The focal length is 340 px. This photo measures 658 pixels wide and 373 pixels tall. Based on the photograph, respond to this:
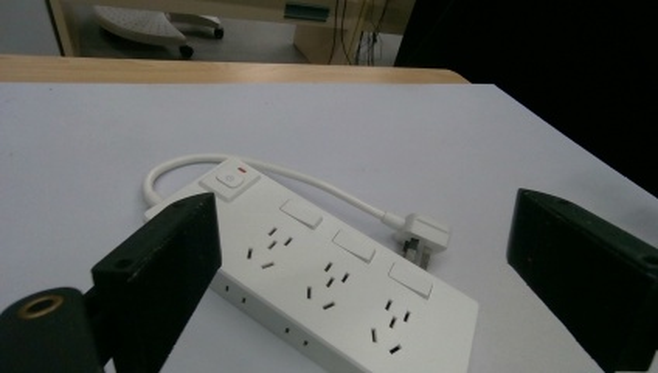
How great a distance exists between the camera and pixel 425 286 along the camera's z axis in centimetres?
22.2

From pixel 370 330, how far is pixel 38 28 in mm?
1445

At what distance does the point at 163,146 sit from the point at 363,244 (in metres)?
0.194

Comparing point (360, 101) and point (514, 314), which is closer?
point (514, 314)

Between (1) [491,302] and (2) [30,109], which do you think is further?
(2) [30,109]

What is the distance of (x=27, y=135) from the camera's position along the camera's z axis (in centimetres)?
26.4

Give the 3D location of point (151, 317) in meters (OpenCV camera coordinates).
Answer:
(-0.035, 0.026, 0.066)

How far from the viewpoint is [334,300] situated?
7.88 inches

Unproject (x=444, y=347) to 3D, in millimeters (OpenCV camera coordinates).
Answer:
(68, 94, 196)

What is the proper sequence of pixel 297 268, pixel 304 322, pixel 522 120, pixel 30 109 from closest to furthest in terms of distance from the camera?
pixel 304 322 < pixel 297 268 < pixel 30 109 < pixel 522 120

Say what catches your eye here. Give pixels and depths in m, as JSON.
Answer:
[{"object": "switch", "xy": [228, 179], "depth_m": 0.247}]

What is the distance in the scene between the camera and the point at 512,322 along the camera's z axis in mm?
252

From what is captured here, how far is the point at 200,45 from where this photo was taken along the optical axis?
1790 millimetres

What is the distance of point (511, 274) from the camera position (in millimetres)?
288

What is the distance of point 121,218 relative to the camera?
0.232 meters

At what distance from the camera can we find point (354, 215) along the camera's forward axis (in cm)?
29.2

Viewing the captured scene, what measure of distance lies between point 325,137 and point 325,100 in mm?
84

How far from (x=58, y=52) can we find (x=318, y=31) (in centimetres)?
118.2
